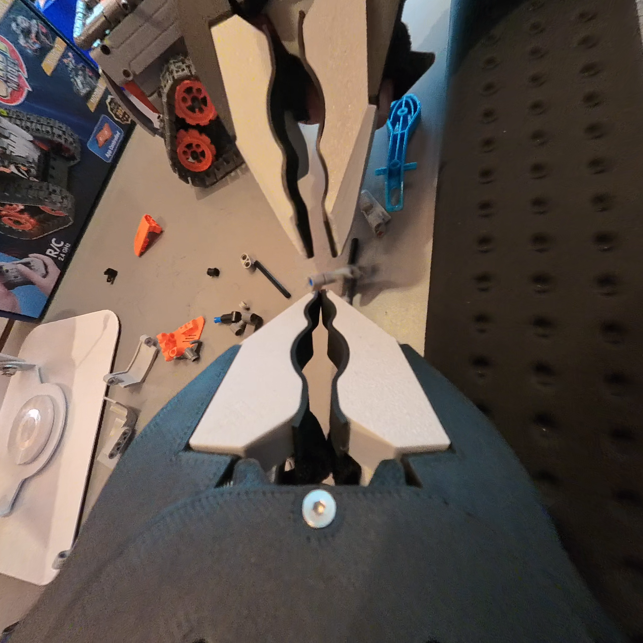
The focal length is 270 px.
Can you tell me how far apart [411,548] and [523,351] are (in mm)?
112

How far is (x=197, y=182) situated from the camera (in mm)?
273

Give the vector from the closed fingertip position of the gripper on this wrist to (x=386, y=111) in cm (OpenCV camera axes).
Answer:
(3.3, -9.1, -1.5)

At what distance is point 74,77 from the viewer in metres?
0.32

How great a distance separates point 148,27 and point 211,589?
1.041 feet

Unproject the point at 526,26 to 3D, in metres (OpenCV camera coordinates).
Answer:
(0.129, -0.185, 0.170)

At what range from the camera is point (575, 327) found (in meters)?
0.12

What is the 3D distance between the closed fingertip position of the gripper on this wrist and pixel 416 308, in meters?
0.06

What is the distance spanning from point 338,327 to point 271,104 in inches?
4.08

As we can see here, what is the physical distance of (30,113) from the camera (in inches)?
11.50

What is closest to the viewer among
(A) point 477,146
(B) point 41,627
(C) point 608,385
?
(B) point 41,627

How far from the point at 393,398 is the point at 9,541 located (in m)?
0.37

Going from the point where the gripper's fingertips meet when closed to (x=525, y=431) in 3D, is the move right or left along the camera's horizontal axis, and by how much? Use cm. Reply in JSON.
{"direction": "right", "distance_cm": 8.6}

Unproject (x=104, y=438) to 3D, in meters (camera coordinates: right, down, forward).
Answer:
(-0.187, 0.101, 0.232)

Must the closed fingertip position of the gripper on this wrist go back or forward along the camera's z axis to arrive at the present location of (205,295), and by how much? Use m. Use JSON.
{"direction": "forward", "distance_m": 0.085}

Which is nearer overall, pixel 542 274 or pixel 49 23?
pixel 542 274

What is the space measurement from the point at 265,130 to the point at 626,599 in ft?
0.74

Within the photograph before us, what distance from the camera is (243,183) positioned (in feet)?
0.86

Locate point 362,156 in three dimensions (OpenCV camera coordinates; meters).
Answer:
(0.018, -0.072, 0.119)

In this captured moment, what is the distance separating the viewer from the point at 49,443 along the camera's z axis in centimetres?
24.3

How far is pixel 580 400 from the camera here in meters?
0.11

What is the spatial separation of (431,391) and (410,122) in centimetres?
20.3

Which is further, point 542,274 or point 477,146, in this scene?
point 477,146

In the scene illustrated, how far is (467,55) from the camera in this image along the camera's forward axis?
18.0cm

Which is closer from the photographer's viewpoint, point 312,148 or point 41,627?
point 41,627

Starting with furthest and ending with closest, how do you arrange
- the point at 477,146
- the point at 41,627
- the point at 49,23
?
1. the point at 49,23
2. the point at 477,146
3. the point at 41,627

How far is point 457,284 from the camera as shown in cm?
14.2
